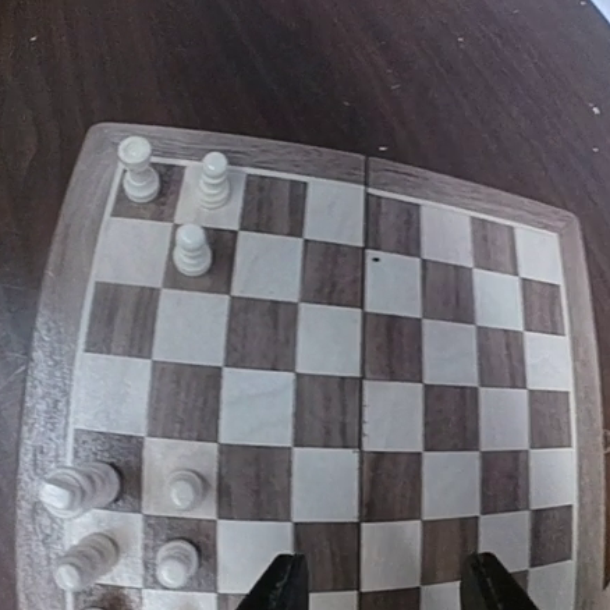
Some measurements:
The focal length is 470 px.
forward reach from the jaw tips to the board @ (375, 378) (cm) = 11.5
